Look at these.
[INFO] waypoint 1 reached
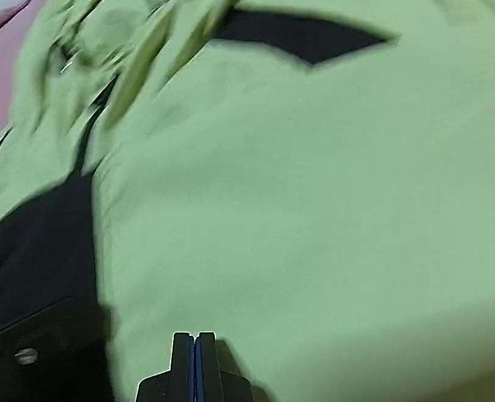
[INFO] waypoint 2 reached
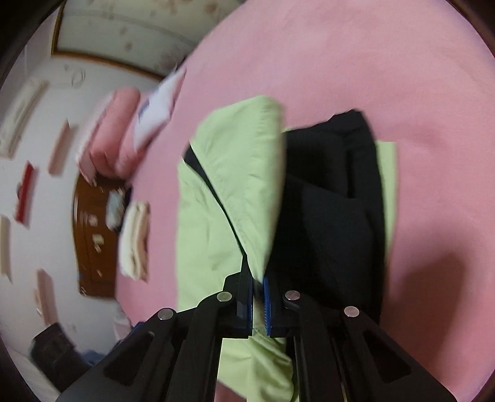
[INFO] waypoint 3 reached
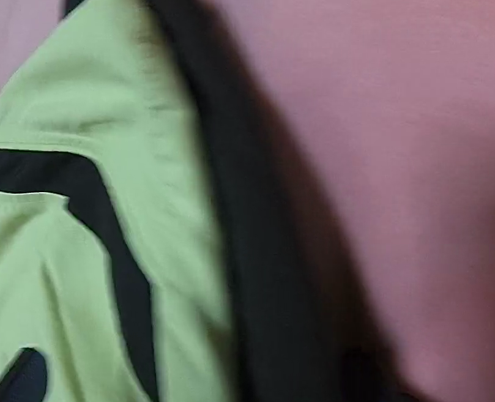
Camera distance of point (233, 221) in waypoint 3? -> Point (233, 221) in waypoint 3 has a depth from the camera of 0.095 m.
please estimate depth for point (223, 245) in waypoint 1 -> The z-distance from the camera to point (223, 245) in waypoint 1 is 0.122 m.
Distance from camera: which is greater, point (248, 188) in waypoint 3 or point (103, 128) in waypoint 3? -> Comparing point (248, 188) in waypoint 3 with point (103, 128) in waypoint 3, the object at greater depth is point (103, 128) in waypoint 3.
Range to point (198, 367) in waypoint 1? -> The z-distance from the camera to point (198, 367) in waypoint 1 is 0.092 m.
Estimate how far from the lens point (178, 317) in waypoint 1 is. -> The image puts point (178, 317) in waypoint 1 at a depth of 0.120 m.
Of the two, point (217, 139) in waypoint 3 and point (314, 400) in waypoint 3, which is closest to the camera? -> The nearer to the camera, of point (217, 139) in waypoint 3 and point (314, 400) in waypoint 3, is point (314, 400) in waypoint 3.
